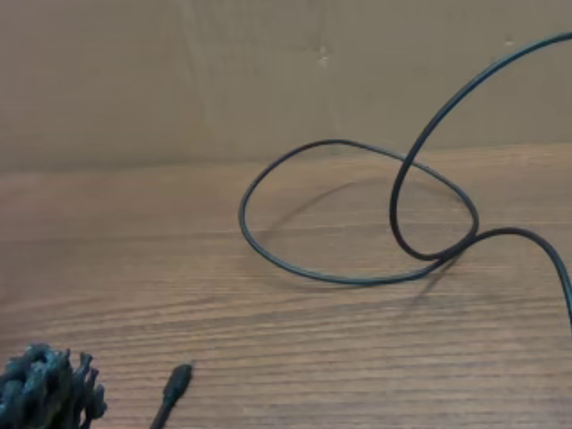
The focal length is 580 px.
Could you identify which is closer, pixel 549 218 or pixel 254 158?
pixel 549 218

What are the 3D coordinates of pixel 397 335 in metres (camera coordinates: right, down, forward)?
(0.072, 0.077, 0.371)

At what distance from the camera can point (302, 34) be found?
0.59 m

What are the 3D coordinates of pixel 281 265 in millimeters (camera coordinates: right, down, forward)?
(-2, 39, 464)

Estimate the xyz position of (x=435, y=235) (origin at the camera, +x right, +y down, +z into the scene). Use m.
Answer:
(0.121, 0.017, 0.461)

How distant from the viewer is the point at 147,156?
73.3 cm

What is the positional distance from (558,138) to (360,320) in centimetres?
31.6

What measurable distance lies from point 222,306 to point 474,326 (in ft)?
0.60

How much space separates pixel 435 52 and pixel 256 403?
1.232ft

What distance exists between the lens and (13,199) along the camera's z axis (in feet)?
2.37

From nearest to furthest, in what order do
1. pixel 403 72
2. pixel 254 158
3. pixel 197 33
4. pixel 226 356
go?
1. pixel 226 356
2. pixel 403 72
3. pixel 197 33
4. pixel 254 158

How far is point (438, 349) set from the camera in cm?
35.1

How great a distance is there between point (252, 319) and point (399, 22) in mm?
321

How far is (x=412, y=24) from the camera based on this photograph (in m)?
0.55

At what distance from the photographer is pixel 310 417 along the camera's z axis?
332 millimetres

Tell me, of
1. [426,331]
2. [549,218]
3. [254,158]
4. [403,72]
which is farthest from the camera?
[254,158]

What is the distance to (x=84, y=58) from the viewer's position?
2.273ft

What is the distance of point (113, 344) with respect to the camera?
43.3cm

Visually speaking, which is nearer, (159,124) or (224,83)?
(224,83)

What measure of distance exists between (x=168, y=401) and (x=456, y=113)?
1.269 ft

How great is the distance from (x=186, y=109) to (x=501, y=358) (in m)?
0.47

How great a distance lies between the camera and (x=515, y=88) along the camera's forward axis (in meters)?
0.55
